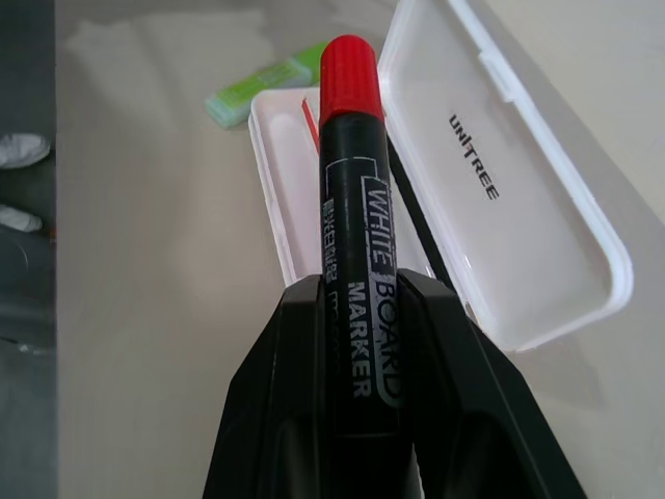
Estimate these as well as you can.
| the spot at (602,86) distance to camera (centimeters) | 37.4 |
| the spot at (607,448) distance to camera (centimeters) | 21.4 |
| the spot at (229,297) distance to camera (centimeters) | 22.0 |
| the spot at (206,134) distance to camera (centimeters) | 27.0 |
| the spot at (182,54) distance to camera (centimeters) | 30.3 |
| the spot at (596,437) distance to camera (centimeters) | 21.6 |
